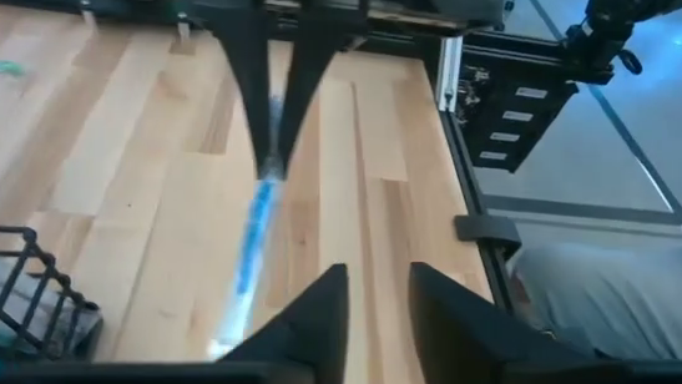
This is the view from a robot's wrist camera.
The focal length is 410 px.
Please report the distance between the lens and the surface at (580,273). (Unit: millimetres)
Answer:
It's roughly 632mm from the lens.
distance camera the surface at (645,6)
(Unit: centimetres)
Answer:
That's 50cm.
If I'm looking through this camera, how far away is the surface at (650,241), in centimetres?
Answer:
160cm from the camera.
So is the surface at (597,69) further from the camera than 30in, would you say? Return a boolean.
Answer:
false
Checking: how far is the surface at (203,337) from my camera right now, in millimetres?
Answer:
Depth: 268mm.
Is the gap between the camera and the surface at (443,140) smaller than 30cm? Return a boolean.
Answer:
false
